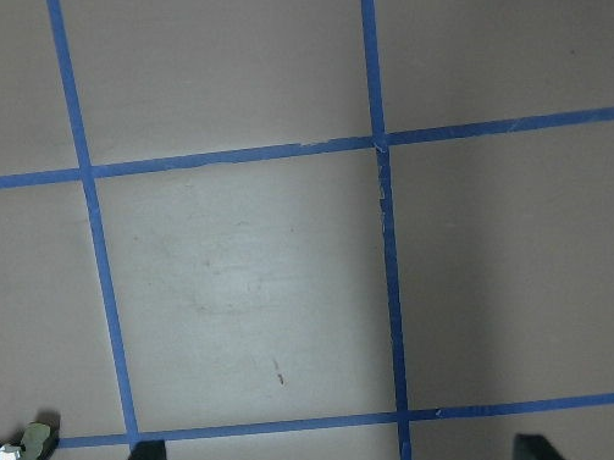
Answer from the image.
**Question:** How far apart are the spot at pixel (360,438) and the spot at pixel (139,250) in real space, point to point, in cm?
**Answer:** 25.2 cm

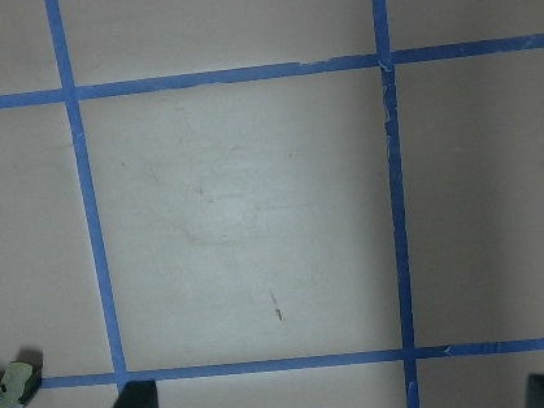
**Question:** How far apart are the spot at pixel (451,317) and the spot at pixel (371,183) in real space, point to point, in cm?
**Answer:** 12.8 cm

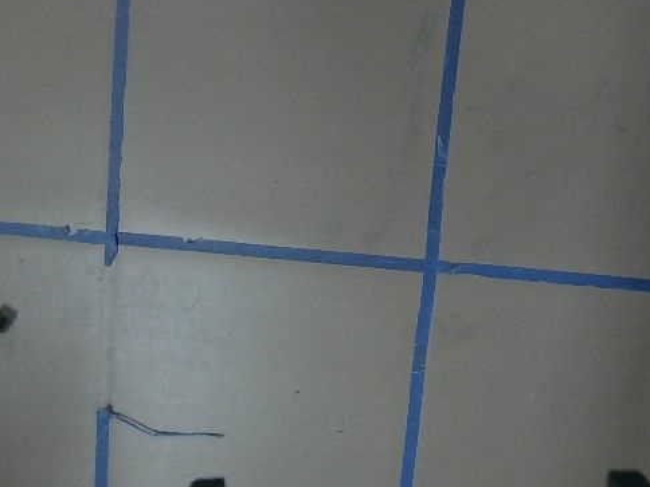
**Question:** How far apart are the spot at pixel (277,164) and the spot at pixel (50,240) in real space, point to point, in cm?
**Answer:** 18.6 cm

